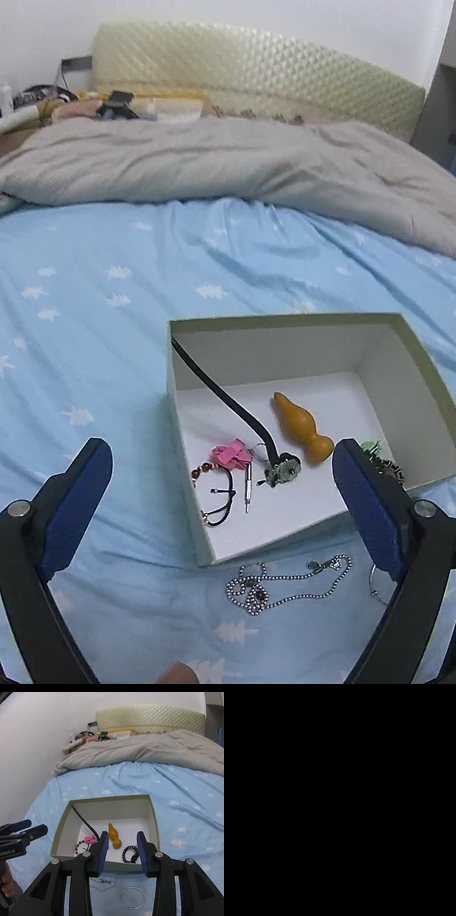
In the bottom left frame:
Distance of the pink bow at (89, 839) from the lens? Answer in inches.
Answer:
12.5 inches
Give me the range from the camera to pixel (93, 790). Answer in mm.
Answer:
503 millimeters
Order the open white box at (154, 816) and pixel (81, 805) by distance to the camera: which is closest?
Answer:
The open white box at (154, 816)
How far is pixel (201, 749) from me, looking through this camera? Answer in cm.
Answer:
54.2 centimeters
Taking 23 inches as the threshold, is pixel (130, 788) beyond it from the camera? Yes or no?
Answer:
No
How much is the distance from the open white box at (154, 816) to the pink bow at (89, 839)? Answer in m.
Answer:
0.208 meters
